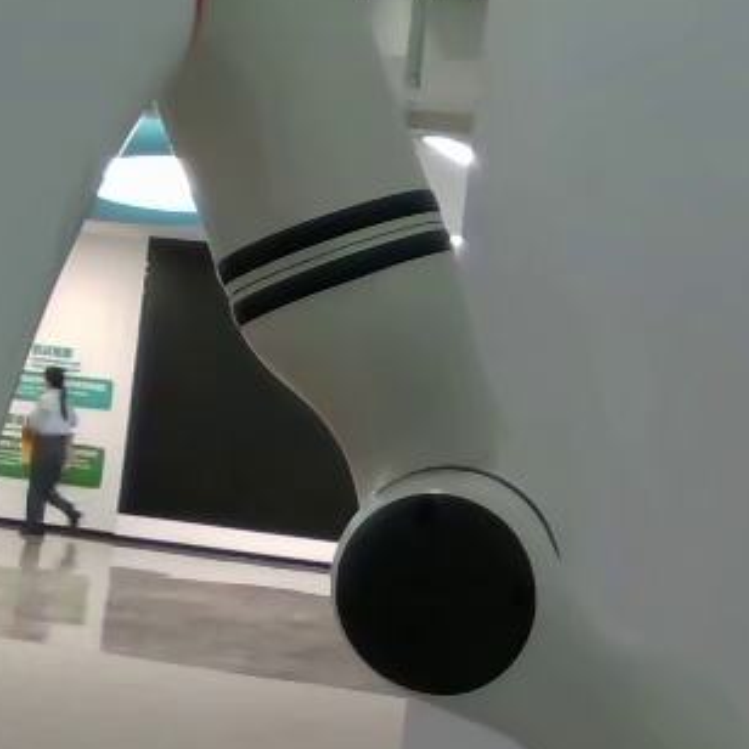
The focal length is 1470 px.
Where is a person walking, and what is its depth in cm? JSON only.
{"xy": [49, 424], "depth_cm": 488.6}
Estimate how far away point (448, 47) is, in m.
4.02
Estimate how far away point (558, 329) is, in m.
0.76
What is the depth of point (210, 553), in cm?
489.4
